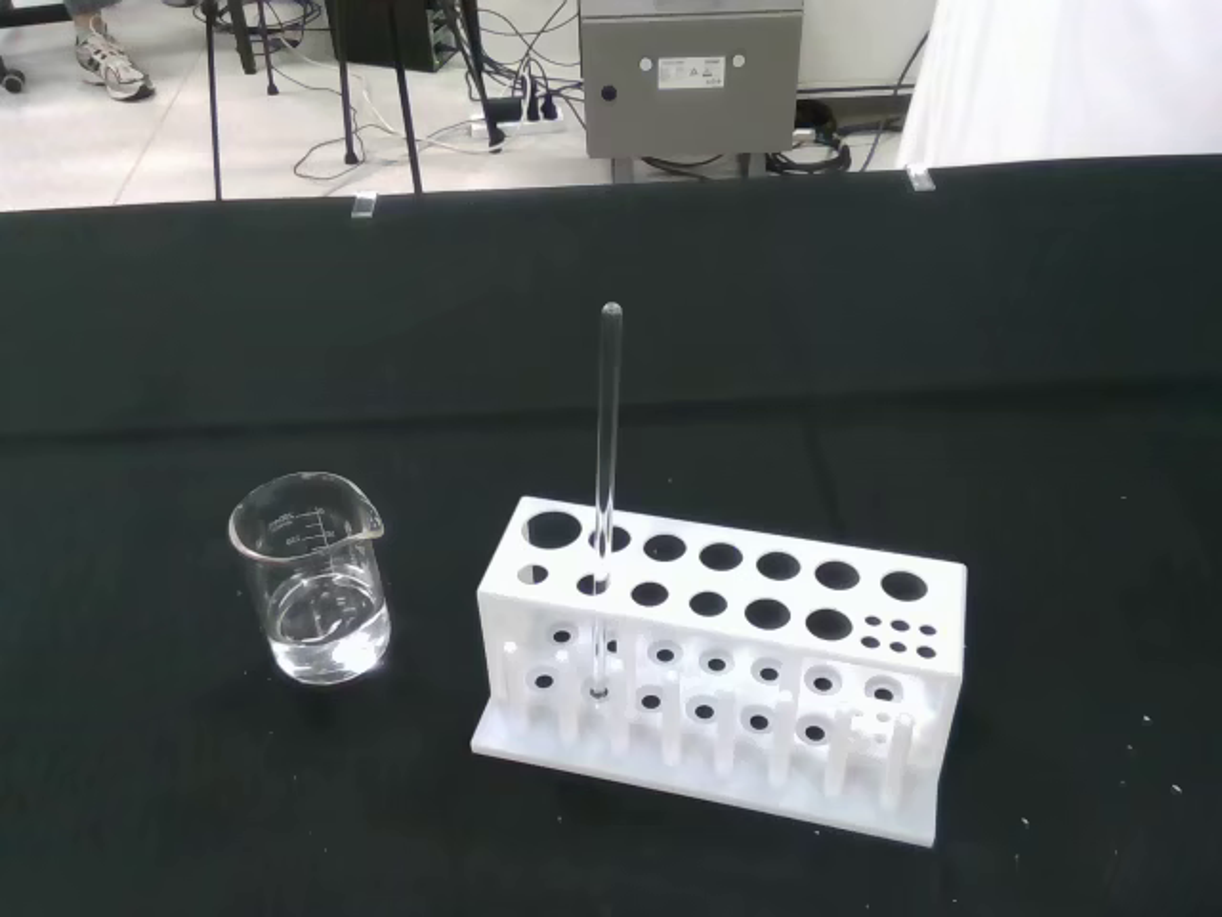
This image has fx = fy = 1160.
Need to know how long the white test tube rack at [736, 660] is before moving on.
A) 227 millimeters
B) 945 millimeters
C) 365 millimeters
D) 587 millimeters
A)
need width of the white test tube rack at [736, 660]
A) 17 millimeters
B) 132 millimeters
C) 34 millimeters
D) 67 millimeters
B)
